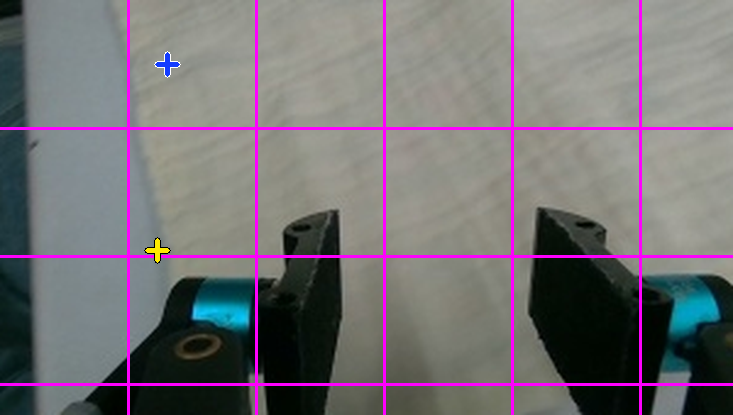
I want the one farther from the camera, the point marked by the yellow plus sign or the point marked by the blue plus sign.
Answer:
the point marked by the blue plus sign
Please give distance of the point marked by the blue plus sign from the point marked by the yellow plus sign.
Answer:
7.8 cm
